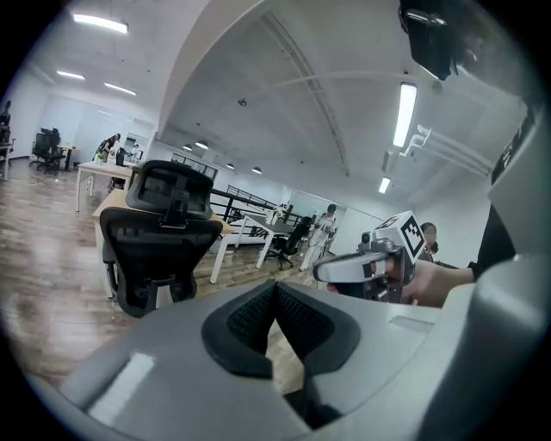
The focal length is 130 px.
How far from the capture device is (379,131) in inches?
82.62

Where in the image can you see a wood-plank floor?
(43, 268)

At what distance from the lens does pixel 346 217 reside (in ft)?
16.580

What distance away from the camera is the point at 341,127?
259.2cm

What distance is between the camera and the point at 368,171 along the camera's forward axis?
406.9 cm

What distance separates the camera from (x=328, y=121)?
8.056 feet

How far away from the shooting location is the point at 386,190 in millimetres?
3433

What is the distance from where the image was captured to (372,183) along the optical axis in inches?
182.93

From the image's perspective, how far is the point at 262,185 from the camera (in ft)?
19.563

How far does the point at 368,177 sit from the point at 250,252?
5.169m

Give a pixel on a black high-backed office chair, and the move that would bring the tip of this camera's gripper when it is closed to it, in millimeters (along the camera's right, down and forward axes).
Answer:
(159, 237), offset (-455, 23, 293)

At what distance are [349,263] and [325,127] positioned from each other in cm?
381.4

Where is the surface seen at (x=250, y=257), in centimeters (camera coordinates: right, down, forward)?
(-49.5, 79.7, 254.0)

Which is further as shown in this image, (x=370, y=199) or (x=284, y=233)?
(x=370, y=199)

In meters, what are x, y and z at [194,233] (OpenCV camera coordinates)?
(-0.355, 0.071, 0.514)

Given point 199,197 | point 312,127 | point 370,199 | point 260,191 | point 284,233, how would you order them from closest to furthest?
point 199,197, point 284,233, point 312,127, point 370,199, point 260,191

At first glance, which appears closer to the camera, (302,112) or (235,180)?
(302,112)

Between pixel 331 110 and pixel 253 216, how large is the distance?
110.74 inches

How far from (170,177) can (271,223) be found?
2.140 meters
